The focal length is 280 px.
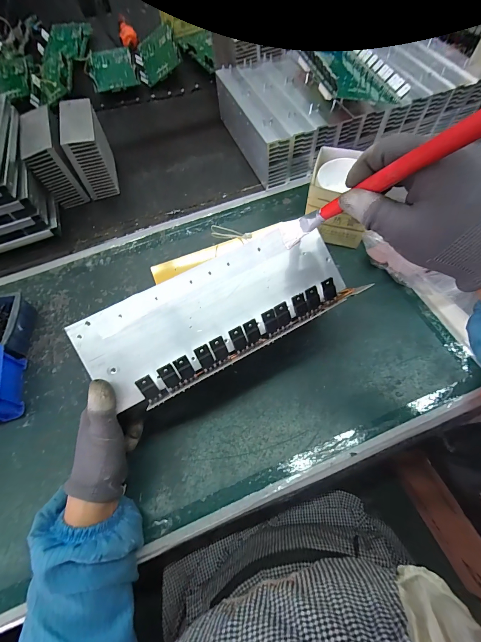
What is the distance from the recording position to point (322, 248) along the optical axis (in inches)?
13.02

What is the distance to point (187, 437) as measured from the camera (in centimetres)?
37.5

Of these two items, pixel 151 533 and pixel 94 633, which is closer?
pixel 94 633

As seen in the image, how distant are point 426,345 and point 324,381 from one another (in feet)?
0.530

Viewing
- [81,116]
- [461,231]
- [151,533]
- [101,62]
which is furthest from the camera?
[101,62]

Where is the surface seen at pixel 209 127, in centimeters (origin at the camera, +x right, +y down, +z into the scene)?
(-8.6, -54.2, 78.9)

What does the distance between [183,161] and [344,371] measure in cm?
59.5

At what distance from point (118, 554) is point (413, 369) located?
0.413m

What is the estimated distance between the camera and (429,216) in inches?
7.61

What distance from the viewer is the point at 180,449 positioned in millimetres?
369

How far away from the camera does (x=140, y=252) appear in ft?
1.758

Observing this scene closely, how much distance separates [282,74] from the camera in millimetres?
623

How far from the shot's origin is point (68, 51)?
0.840 meters

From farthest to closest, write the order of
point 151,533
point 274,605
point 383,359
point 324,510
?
point 324,510 → point 383,359 → point 151,533 → point 274,605

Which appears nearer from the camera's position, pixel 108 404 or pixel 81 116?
pixel 108 404

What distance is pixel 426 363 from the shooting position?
0.402 m

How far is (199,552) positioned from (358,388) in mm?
367

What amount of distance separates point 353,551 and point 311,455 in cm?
14.2

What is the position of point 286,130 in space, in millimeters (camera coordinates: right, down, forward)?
(85, -354, 524)

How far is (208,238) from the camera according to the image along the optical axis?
545 mm

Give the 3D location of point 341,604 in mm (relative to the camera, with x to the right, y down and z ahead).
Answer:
(81, 226, 224)

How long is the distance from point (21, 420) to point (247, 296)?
0.370 m
